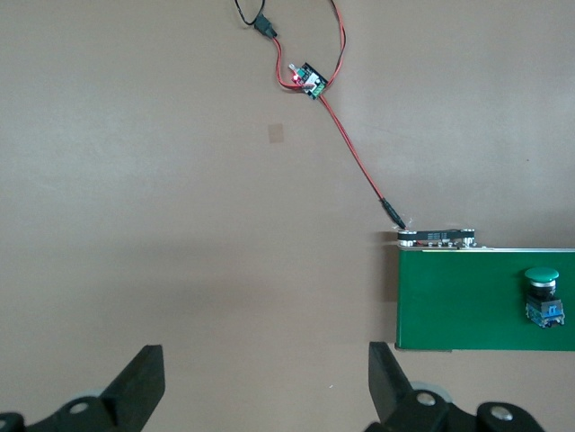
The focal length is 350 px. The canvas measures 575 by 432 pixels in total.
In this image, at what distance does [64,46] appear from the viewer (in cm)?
56.0

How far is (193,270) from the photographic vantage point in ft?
1.93

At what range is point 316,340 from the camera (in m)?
0.59

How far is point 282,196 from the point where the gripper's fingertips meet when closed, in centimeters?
41.9

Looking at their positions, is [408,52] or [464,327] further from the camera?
[408,52]

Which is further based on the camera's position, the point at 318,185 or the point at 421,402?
the point at 318,185

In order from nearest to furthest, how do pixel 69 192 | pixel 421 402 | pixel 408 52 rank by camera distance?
pixel 421 402
pixel 408 52
pixel 69 192

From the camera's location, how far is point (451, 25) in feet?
1.75

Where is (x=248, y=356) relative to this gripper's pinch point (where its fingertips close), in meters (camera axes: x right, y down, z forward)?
(-0.062, 0.173, 0.434)

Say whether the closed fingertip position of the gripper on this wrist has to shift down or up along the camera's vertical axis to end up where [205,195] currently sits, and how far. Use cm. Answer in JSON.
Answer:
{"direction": "up", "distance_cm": 10.2}

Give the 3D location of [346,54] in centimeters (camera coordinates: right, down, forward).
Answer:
(8.8, -26.0, 54.5)

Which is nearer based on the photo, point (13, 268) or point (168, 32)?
point (168, 32)

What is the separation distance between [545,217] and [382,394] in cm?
57.5

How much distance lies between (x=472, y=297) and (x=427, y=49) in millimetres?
384

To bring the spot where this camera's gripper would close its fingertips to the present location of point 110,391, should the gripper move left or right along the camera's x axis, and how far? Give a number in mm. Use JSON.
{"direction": "left", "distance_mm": 50}

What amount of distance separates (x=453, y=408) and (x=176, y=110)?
56.7 centimetres

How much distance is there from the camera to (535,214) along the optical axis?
55.7cm

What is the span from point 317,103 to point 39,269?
0.55 meters

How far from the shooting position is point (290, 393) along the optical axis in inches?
23.70

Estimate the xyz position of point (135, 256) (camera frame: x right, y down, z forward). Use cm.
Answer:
(-26.4, 6.3, 59.0)

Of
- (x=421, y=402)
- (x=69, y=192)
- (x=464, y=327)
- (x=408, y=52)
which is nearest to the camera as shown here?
(x=421, y=402)

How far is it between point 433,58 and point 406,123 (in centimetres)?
10.8

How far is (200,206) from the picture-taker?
0.58 metres

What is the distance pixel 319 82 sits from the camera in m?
0.54

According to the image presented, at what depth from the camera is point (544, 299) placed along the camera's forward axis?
476 mm

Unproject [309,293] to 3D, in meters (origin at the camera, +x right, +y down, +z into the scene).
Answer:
(0.032, 0.124, 0.584)

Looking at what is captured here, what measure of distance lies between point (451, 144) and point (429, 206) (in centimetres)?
10.4
